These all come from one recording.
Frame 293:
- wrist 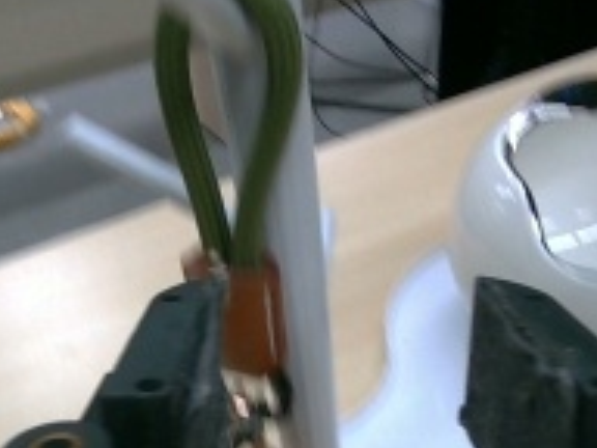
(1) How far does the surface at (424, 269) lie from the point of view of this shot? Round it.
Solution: approximately 35 centimeters
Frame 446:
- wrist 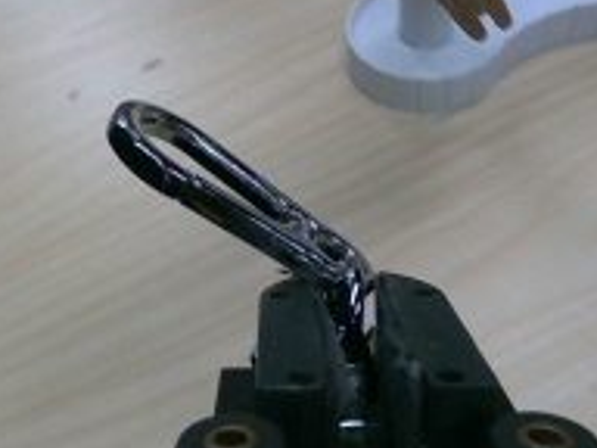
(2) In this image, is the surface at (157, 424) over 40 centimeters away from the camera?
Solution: nope
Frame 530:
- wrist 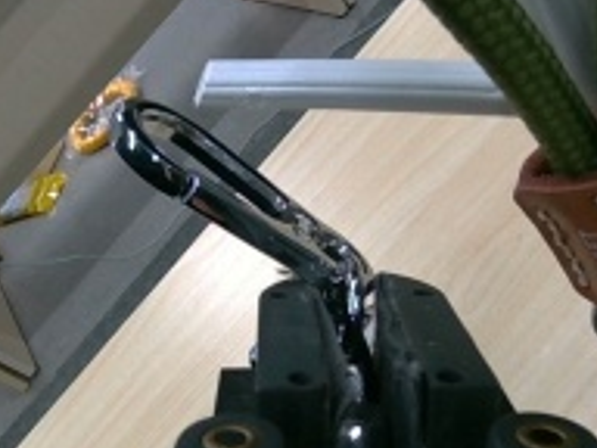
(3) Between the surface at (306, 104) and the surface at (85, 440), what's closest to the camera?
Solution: the surface at (306, 104)
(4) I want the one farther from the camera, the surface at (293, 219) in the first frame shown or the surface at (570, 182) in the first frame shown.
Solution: the surface at (570, 182) in the first frame shown
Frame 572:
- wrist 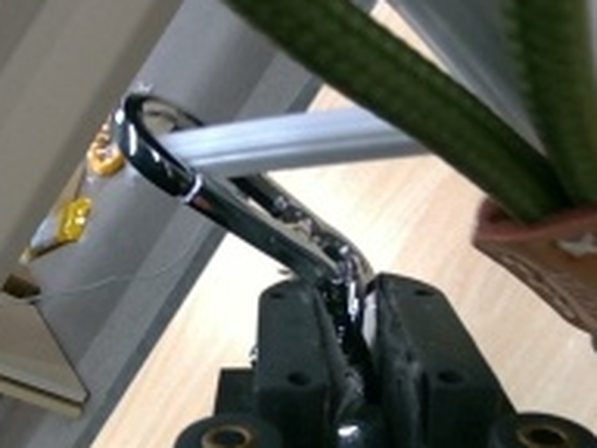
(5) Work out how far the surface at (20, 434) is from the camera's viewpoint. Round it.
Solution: approximately 174 centimeters
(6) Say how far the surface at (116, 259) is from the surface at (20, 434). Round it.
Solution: approximately 53 centimeters
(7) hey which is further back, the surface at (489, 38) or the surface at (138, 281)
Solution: the surface at (138, 281)
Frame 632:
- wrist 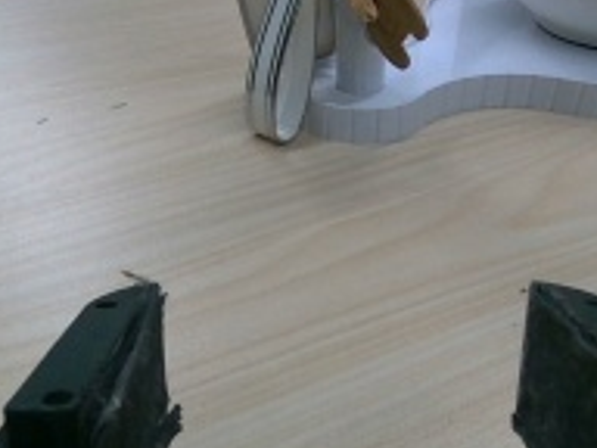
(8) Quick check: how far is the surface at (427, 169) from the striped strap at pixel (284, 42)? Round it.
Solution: approximately 7 centimeters
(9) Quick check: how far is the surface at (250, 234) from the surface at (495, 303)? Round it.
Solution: approximately 8 centimeters
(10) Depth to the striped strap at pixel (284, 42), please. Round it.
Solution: approximately 25 centimeters
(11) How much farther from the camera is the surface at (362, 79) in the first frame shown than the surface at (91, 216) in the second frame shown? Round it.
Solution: 196 centimeters
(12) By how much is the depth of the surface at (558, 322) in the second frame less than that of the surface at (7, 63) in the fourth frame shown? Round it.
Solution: 108 centimeters
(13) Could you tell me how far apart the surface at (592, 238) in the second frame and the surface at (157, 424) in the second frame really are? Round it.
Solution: approximately 14 centimeters
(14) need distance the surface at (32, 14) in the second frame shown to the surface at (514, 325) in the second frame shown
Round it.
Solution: approximately 24 centimeters
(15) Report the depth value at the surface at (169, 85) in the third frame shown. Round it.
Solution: approximately 207 centimeters
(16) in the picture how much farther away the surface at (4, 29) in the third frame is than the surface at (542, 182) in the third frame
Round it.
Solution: approximately 118 centimeters
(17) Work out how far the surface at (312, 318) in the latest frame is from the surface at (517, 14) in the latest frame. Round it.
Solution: approximately 25 centimeters
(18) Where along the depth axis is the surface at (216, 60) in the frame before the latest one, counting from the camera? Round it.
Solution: approximately 205 centimeters
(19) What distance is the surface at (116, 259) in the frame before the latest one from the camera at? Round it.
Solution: approximately 185 centimeters
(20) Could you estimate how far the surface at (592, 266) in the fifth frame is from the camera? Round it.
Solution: approximately 21 centimeters
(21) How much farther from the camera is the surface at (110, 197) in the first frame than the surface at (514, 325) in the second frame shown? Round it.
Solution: 156 centimeters
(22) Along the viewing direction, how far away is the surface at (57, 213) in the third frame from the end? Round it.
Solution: approximately 201 centimeters
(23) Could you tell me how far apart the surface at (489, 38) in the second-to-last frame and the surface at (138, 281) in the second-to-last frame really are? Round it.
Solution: approximately 170 centimeters
